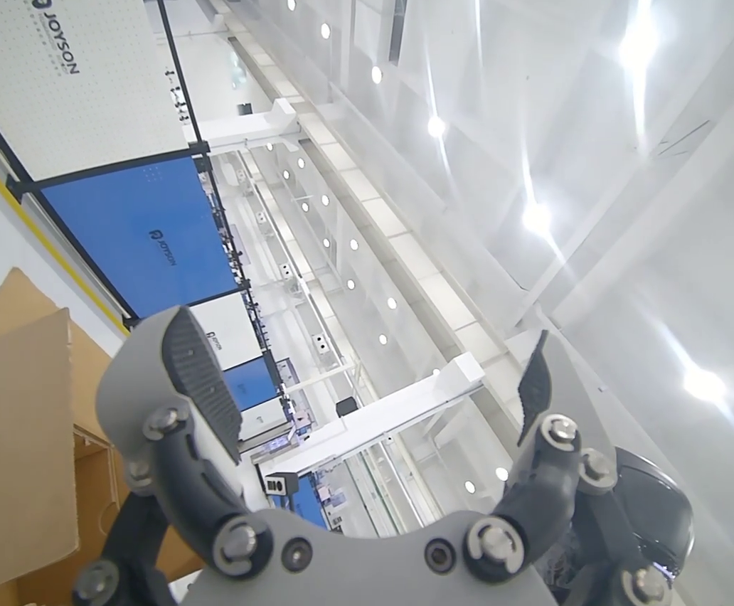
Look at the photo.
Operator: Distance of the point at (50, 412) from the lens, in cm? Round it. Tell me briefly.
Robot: Relative to the camera, the point at (50, 412) sits at a depth of 27 cm.
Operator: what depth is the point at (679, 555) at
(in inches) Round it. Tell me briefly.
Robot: The point at (679, 555) sits 15 in from the camera.
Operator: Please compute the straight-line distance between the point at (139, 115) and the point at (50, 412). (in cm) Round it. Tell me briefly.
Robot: The real-world distance between the point at (139, 115) and the point at (50, 412) is approximately 238 cm.
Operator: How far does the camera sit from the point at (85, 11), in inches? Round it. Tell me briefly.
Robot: The depth of the point at (85, 11) is 61 in.
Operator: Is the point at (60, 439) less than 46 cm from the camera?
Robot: Yes
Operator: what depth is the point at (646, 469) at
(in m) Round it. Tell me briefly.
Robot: Measured from the camera, the point at (646, 469) is 0.43 m away.
